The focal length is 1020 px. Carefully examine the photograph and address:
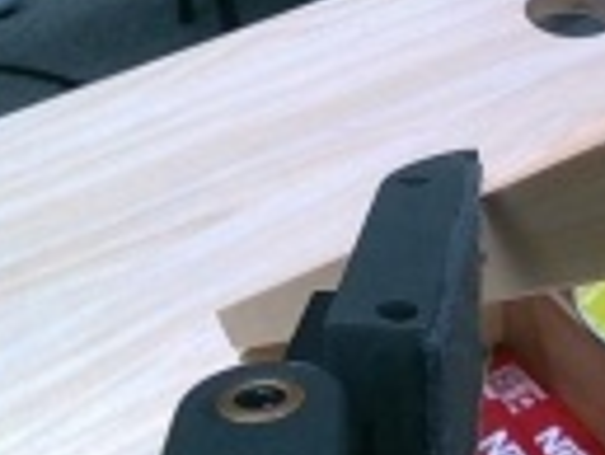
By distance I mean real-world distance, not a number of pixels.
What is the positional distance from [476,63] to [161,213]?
0.162m

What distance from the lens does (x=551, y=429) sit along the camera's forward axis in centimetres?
27.3

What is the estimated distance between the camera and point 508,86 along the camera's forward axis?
1.523 ft

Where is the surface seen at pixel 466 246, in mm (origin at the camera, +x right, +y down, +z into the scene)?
(15, 2, 90)

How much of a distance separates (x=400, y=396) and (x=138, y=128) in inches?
16.13

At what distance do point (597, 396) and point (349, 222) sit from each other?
0.162 meters

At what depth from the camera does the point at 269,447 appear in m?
0.067

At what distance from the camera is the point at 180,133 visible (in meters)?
0.468

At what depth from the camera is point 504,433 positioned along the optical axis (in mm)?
269

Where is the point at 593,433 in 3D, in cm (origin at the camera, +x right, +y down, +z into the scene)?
(8.3, 5.9, 28.2)

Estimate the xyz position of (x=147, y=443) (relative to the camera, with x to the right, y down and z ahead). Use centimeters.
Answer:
(-4.7, 7.0, 35.4)

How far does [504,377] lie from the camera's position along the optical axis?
0.290 meters

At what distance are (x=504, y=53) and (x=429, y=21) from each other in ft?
0.160

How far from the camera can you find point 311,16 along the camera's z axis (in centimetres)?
52.5

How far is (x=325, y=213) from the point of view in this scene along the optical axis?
0.420 metres

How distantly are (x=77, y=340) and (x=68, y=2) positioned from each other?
1.473m

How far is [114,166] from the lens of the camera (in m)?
0.457

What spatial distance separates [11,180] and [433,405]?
40.4 centimetres
